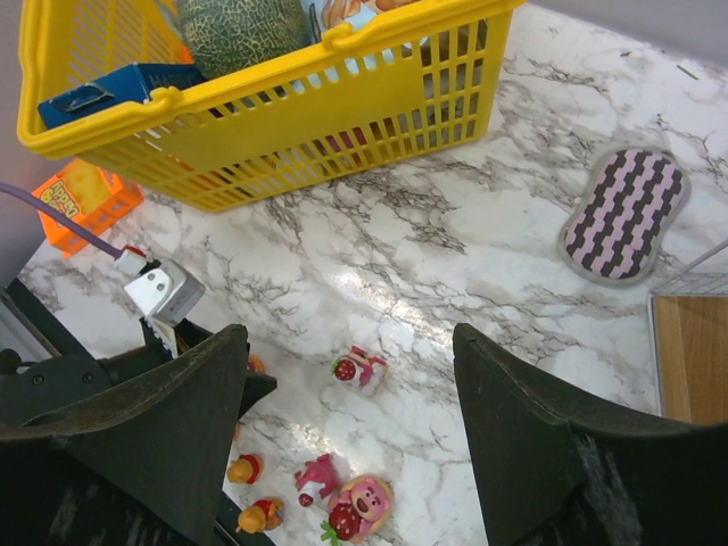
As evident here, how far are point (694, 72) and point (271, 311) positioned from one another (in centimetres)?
56.0

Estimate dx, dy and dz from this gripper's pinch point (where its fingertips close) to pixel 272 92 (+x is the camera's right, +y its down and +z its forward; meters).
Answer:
(-0.075, -0.176, 0.231)

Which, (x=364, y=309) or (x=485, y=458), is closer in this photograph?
(x=485, y=458)

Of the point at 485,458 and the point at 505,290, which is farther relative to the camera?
the point at 505,290

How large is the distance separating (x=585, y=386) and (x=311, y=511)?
31.2 cm

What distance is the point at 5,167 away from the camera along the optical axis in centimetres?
61.4

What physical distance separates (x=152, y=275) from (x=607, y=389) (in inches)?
16.92

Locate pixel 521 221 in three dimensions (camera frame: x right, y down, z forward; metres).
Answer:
(0.173, -0.061, 0.500)

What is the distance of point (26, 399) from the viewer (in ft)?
0.895

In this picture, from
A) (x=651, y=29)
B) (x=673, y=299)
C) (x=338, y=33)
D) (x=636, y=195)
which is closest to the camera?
(x=338, y=33)

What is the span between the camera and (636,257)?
0.443 metres

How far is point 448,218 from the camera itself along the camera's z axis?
523mm

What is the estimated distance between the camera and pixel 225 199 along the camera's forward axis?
565mm

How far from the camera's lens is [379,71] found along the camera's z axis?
0.377 meters

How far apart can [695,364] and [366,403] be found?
0.321m

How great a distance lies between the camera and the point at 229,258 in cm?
58.4

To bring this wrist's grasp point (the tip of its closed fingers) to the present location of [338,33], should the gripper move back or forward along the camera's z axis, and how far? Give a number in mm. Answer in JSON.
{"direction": "forward", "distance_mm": 170}

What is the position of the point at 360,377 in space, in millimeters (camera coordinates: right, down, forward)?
(-7, 101, 443)

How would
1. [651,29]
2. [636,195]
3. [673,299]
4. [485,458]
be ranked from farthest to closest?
[651,29] > [636,195] > [673,299] > [485,458]

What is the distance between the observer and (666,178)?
456mm

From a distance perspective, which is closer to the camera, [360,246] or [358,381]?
[358,381]

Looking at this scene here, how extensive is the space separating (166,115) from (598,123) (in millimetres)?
457

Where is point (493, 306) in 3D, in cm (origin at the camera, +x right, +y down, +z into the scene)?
(13.6, 3.4, 48.3)

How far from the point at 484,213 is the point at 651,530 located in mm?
484

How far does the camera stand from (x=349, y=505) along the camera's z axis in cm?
42.9

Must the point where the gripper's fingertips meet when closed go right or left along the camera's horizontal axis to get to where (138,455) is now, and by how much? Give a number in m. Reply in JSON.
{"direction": "left", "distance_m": 0.034}

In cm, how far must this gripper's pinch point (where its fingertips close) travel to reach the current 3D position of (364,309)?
37.0
